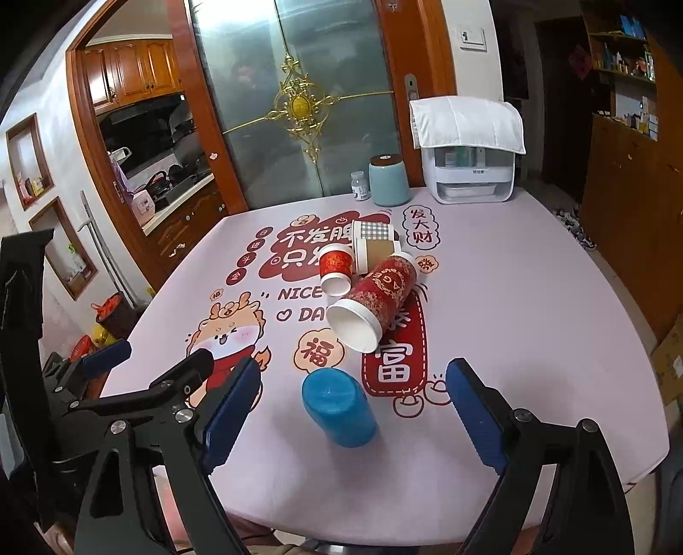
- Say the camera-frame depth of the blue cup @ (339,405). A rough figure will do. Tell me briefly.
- 23 centimetres or so.
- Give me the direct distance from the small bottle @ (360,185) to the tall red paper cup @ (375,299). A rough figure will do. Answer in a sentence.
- They're about 53 centimetres apart.
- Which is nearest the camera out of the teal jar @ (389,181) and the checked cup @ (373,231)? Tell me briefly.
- Should be the checked cup.
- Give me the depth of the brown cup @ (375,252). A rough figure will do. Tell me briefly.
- Depth: 48 centimetres.
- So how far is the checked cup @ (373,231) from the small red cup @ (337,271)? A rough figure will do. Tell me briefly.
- About 13 centimetres.
